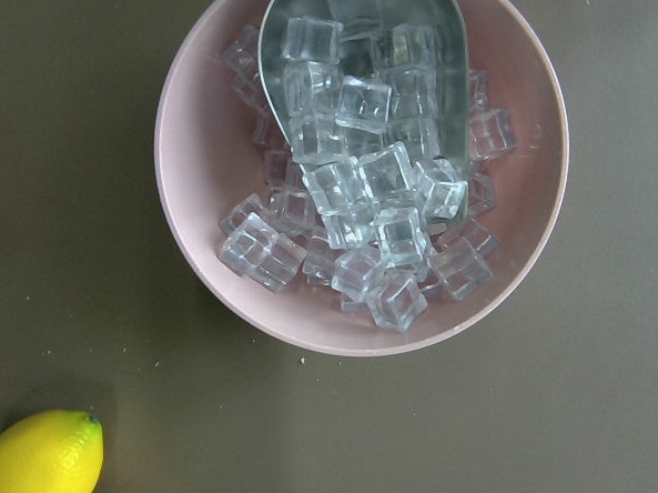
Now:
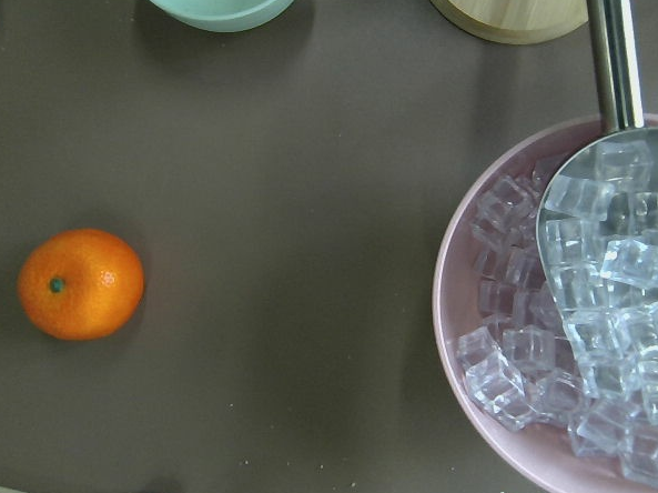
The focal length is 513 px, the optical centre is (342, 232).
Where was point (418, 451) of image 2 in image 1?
[220, 327]
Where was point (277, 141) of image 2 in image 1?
[48, 15]
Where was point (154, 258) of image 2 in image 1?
out of view
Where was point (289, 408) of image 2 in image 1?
[86, 296]
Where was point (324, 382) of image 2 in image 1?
[120, 268]
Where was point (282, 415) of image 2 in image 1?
[80, 304]
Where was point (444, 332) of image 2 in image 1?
[178, 192]
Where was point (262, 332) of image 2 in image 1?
[51, 222]
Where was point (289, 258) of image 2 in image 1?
[71, 142]
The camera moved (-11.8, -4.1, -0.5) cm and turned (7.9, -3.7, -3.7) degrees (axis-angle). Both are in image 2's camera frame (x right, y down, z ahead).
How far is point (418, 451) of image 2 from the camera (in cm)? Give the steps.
In image 1: (220, 327)
Lens distortion: small
With the camera's turn undone = (220, 327) rotated by (-7.9, 3.7, 3.7) degrees = (243, 393)
Shift in x = 243 - 418 = -175 px
Pixels from centre = 243 - 342 = -99 px
Depth = (focal length * move right - pixels from centre * move ahead) / shift = (513 * (-11.8) - (-99) * (-0.5)) / (-175) = (-6053.4 - 49.5) / (-175) = -6102.9 / (-175) = 34.9 cm
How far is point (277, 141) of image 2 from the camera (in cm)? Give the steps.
In image 1: (48, 15)
Lens distortion: small
With the camera's turn undone = (48, 15) rotated by (-7.9, 3.7, 3.7) degrees = (114, 84)
Shift in x = 114 - 277 = -163 px
Pixels from centre = 114 - 342 = -228 px
Depth = (focal length * move right - pixels from centre * move ahead) / shift = (513 * (-11.8) - (-228) * (-0.5)) / (-163) = (-6053.4 - 114) / (-163) = -6167.4 / (-163) = 37.8 cm
